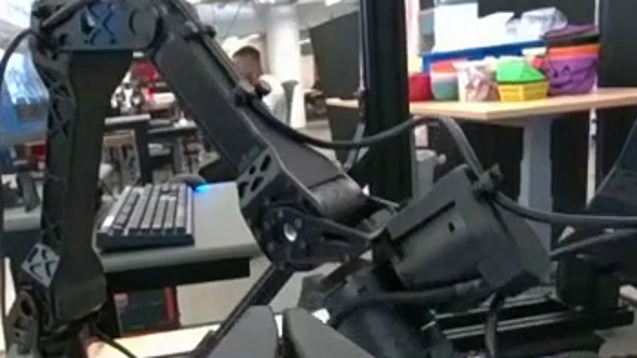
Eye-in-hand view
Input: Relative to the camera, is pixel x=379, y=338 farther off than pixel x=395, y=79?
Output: no
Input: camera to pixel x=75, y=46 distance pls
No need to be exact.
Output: Somewhere near 0.43 meters.
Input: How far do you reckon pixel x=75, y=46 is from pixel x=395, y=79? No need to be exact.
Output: I get 0.30 meters.
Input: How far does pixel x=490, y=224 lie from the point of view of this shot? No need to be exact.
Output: 0.33 meters, roughly.
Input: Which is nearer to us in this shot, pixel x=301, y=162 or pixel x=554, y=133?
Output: Pixel x=301, y=162 is closer.
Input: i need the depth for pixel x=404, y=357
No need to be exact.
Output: The camera is 0.35 meters from pixel x=404, y=357.
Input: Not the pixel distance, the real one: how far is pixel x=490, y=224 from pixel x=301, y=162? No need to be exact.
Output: It comes to 0.13 meters.
